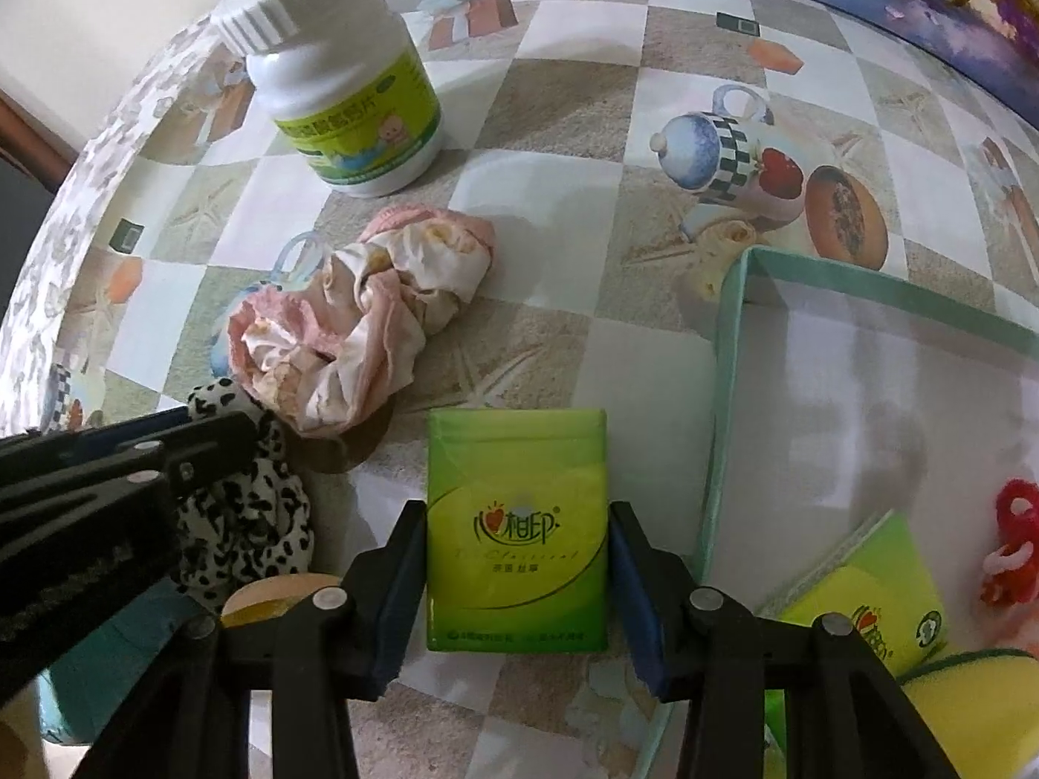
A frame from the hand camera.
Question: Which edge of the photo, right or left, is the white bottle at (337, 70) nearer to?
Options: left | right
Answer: left

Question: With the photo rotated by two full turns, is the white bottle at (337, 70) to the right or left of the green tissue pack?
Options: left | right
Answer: left

